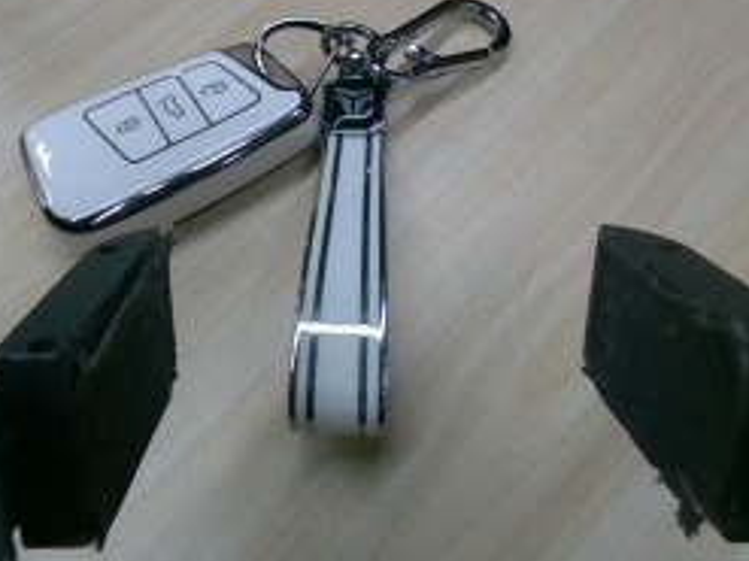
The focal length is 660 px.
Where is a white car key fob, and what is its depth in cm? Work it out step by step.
Pixel: (141, 153)
Endpoints: (38, 199), (303, 86)
Size in pixels = √((303 - 38)² + (199 - 86)²) = 288 px
Real size ≈ 6.4 cm
Distance from the camera = focal length × real size / size in pixels = 660 × 6.4 / 288 = 14.7 cm
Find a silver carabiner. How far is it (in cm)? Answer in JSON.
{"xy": [423, 65], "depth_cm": 16.1}
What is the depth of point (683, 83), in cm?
16.7
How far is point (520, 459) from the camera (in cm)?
12.5
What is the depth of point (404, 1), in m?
0.187
